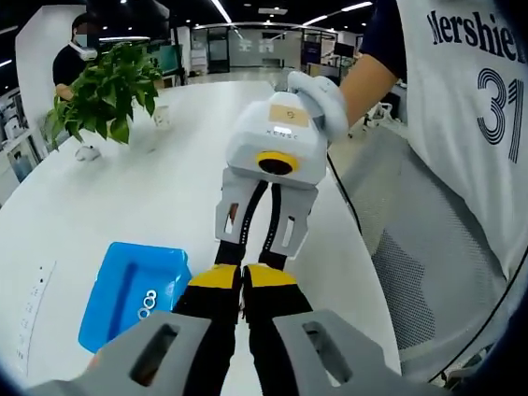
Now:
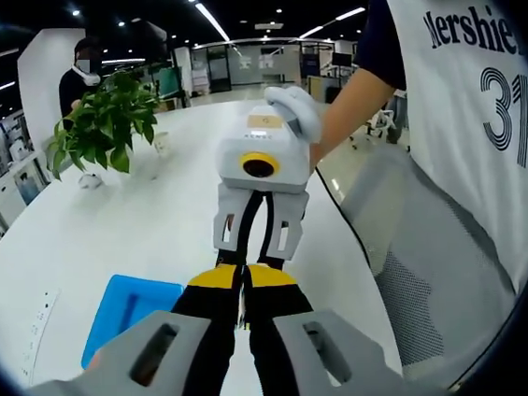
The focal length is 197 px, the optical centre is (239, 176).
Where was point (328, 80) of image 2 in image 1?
[328, 69]
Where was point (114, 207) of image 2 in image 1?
[111, 178]
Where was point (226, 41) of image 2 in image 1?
[228, 23]
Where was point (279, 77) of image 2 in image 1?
[279, 62]
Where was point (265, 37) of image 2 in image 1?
[268, 22]
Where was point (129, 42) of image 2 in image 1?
[129, 19]
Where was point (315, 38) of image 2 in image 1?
[318, 27]
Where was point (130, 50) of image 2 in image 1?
[130, 28]
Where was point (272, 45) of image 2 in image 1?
[274, 30]
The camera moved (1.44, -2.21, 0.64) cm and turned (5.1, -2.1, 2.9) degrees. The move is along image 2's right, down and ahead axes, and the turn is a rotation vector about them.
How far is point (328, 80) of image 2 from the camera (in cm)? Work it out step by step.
Match in image 1: (328, 69)
Lens distortion: too large to triangulate
Estimated depth ≈ 412.7 cm
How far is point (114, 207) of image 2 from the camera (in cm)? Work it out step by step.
Match in image 1: (111, 178)
Lens distortion: too large to triangulate
Estimated depth ≈ 46.4 cm
